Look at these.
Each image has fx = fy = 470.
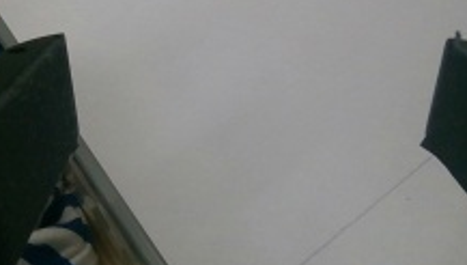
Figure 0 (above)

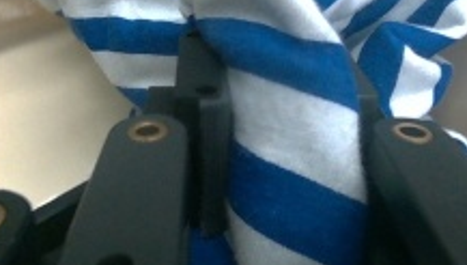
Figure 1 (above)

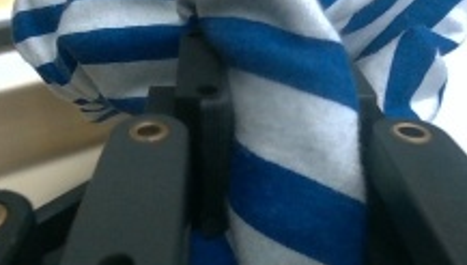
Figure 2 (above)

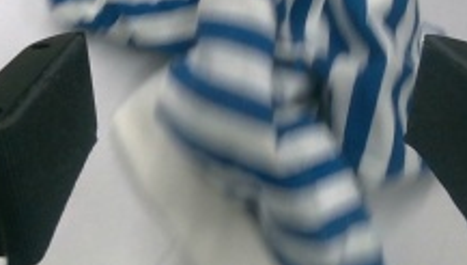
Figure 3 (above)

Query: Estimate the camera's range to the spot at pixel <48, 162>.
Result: 8.7 centimeters
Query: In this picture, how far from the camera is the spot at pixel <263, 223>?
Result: 19.0 centimeters
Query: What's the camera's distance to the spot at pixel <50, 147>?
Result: 8.8 centimeters
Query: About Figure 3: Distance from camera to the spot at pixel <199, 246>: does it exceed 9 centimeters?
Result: yes
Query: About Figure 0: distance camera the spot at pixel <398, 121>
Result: 25.3 centimeters
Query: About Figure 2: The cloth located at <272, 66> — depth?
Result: 8.5 centimeters
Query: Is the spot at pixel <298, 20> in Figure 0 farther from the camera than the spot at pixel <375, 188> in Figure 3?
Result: yes
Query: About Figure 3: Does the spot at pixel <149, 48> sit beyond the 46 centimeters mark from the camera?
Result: no
